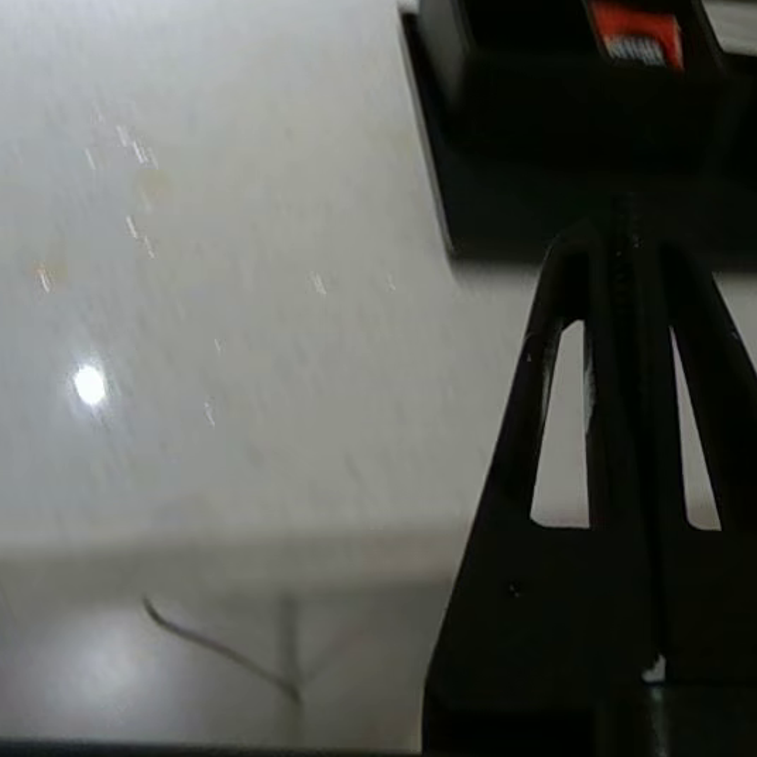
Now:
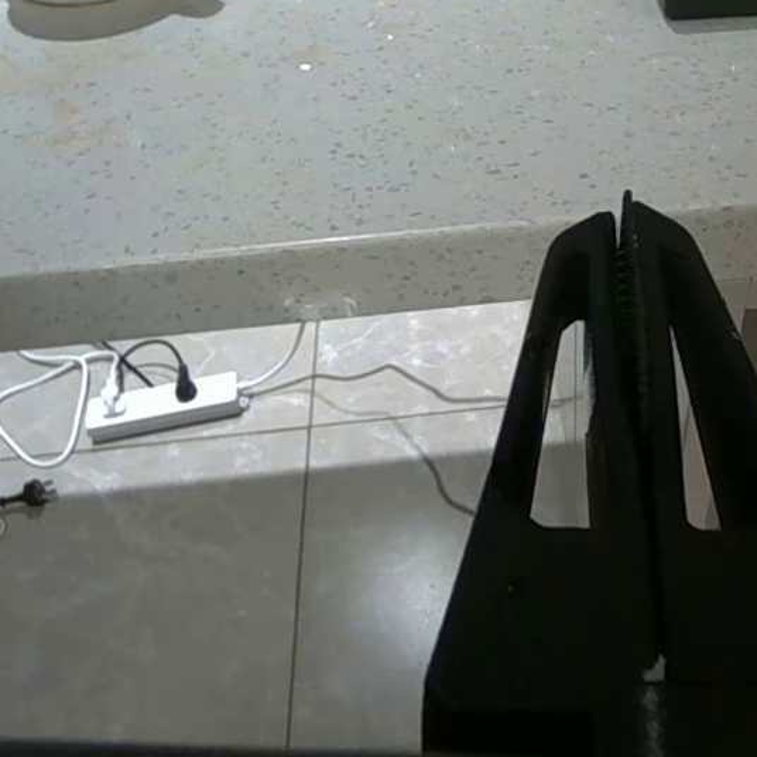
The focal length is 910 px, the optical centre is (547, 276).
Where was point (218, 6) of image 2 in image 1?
out of view
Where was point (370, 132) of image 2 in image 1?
[117, 385]
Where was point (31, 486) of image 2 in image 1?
out of view
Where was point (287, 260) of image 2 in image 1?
out of view
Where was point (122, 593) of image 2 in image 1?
out of view
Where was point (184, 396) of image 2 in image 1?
out of view
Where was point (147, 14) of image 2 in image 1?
out of view
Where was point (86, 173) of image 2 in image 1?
out of view
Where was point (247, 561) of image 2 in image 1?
out of view
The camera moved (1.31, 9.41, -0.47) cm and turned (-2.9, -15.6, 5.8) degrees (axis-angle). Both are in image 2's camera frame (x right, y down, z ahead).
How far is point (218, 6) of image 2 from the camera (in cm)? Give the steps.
Same point in image 1: out of view, so can't triangulate
Depth ≈ 46.2 cm
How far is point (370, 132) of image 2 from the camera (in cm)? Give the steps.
Same point in image 1: (117, 385)
Lens distortion: small
Corrected for the turn = (117, 385) rotated by (2.9, 15.6, -5.8) degrees = (402, 359)
Disparity in y = 359 - 132 = 227 px
Pixels from centre = 359 - 276 = 83 px
Depth = (focal length × move down - pixels from centre × move ahead) / disparity = (910 × 9.41 - 83 × (-0.47)) / 227 = (8563.1 - (-39.01)) / 227 = 8602.11 / 227 = 37.9 cm
